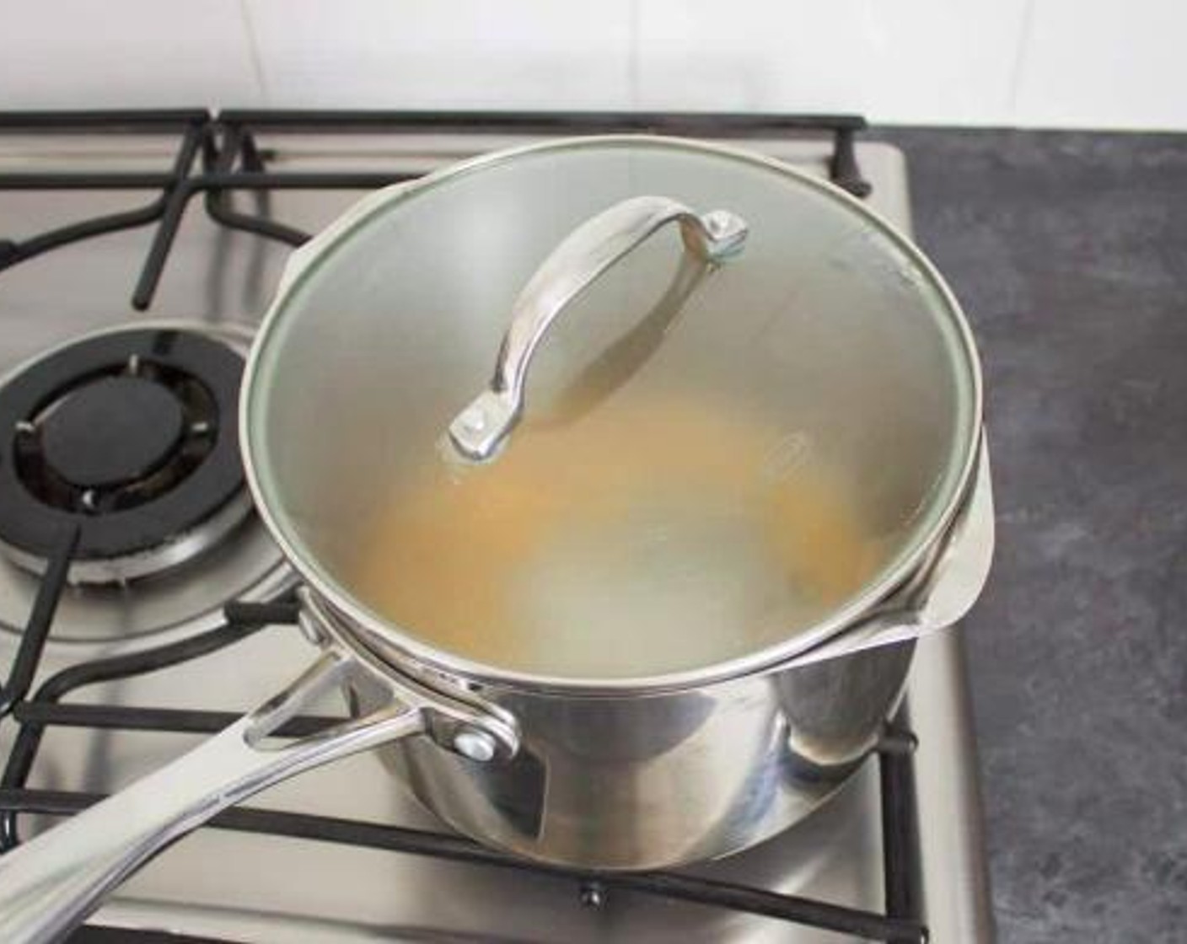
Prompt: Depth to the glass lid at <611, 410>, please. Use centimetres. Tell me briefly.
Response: The camera is separated from the glass lid at <611, 410> by 62.6 cm.

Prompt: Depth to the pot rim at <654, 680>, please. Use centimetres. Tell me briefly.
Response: The camera is separated from the pot rim at <654, 680> by 54.0 cm.

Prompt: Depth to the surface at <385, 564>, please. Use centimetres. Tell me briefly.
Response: The camera is separated from the surface at <385, 564> by 59.8 cm.

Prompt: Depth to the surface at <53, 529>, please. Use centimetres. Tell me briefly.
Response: The camera is separated from the surface at <53, 529> by 72.6 cm.

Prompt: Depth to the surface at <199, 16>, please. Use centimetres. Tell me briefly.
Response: The camera is separated from the surface at <199, 16> by 87.3 cm.

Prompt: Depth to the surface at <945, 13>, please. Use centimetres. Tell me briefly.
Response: The camera is separated from the surface at <945, 13> by 84.7 cm.

